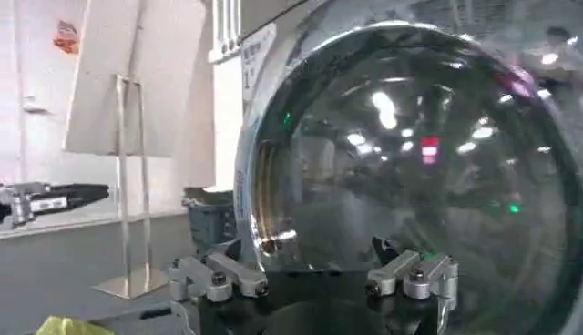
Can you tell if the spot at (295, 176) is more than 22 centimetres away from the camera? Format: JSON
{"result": true}

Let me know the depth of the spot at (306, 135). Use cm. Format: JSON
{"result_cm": 49.7}

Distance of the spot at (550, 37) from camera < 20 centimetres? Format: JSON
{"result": false}

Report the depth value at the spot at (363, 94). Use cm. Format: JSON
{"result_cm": 41.0}

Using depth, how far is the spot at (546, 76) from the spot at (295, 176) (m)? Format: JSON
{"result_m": 0.359}

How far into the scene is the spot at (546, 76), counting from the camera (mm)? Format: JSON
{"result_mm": 252}

